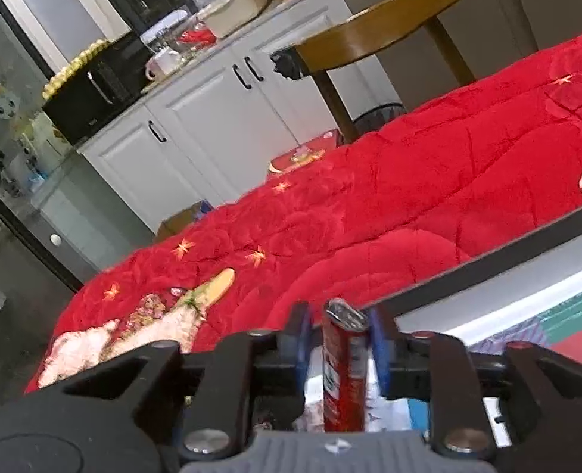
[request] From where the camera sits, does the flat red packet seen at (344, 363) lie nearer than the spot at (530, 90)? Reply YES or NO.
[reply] YES.
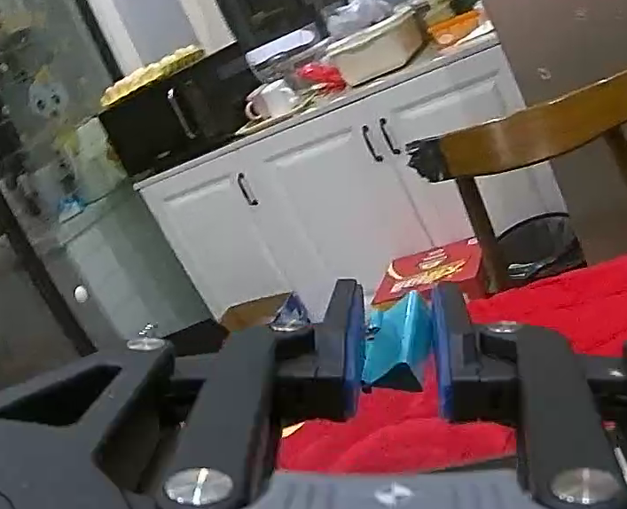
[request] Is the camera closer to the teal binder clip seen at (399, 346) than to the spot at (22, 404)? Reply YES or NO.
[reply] NO.
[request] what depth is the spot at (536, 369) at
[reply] It's roughly 8.4 centimetres from the lens.
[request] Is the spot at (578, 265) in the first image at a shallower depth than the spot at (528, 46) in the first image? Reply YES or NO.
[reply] YES.
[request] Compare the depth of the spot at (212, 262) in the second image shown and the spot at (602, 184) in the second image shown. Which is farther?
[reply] The spot at (212, 262) in the second image shown is more distant.
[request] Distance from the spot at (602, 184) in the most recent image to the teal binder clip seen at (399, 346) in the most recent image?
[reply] Roughly 135.5 centimetres in a straight line.
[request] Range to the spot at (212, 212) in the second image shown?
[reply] It's 217.5 centimetres away.
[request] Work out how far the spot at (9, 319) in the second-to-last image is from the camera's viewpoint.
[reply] The depth is 146.6 centimetres.
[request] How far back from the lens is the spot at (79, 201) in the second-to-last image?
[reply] 202.4 centimetres from the camera.
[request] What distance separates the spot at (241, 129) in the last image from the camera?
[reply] 206.2 centimetres from the camera.
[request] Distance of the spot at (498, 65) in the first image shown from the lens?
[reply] Around 111.4 centimetres.
